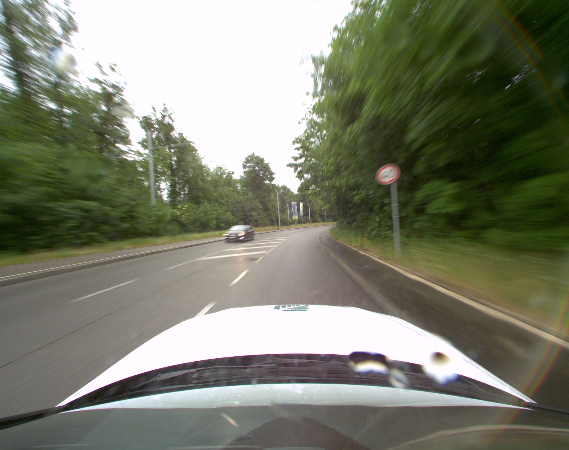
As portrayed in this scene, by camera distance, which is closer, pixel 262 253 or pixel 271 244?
pixel 262 253

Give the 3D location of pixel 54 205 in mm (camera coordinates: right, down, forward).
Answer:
(-12090, -921, 10982)

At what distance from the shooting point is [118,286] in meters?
5.29

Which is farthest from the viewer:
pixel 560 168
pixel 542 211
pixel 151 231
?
pixel 151 231

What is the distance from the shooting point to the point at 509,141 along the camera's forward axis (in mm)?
4061

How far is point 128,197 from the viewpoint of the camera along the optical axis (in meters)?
17.2

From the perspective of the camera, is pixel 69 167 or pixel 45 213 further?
pixel 69 167

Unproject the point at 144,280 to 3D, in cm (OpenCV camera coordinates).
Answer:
(-394, 152, 581)

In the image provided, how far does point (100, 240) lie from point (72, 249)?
174 cm

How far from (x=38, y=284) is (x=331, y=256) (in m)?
9.37

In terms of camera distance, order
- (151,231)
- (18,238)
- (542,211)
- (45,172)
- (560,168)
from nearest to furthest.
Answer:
(560,168) → (542,211) → (18,238) → (45,172) → (151,231)

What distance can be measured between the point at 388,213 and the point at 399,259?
16.1 ft

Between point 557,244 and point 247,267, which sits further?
point 247,267

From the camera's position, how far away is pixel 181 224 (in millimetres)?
29392

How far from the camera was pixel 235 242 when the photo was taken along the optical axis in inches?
718

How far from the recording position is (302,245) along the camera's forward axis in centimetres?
1492

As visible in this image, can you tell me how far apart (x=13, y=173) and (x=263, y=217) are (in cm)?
4201

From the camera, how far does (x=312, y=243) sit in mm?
16442

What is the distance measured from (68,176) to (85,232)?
12.2 feet

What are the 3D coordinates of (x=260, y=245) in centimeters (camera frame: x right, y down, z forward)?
(-202, 154, 1540)

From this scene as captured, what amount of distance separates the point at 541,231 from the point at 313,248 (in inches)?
370

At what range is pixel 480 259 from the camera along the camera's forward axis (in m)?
4.53

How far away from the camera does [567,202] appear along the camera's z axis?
3.43m
